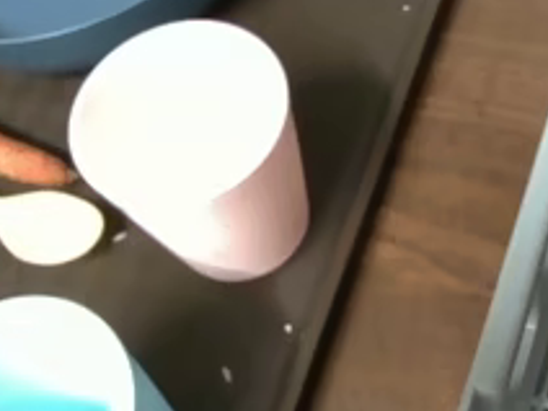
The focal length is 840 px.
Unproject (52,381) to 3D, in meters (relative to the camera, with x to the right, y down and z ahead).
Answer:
(-0.076, 0.062, 0.303)

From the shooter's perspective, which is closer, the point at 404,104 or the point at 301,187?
the point at 301,187

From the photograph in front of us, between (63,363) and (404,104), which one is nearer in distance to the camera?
(63,363)

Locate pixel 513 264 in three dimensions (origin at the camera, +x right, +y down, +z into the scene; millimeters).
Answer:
(65, 16, 220)

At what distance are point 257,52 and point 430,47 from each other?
0.123 meters

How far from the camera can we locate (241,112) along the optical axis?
0.324 meters

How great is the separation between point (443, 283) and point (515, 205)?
0.046 m

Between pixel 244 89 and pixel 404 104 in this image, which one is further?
pixel 404 104

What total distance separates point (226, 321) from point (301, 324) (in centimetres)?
3.1

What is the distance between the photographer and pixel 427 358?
1.036 feet

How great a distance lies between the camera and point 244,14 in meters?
0.425

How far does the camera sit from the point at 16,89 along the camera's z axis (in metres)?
0.437

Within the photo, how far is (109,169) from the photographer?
0.997ft

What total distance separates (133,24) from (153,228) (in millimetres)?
123

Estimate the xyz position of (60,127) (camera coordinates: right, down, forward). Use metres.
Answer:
(-0.099, -0.036, 0.417)

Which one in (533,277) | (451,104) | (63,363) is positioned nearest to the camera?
(533,277)

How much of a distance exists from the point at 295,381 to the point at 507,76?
6.58 inches

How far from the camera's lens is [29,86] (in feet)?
1.427

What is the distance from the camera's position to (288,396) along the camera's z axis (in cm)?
31.5

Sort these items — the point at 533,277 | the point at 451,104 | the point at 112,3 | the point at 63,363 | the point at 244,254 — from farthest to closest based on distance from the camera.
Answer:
the point at 112,3 → the point at 451,104 → the point at 244,254 → the point at 63,363 → the point at 533,277

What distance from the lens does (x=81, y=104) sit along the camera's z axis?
30.2cm

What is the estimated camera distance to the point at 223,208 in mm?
282

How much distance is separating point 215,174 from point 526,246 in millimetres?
160
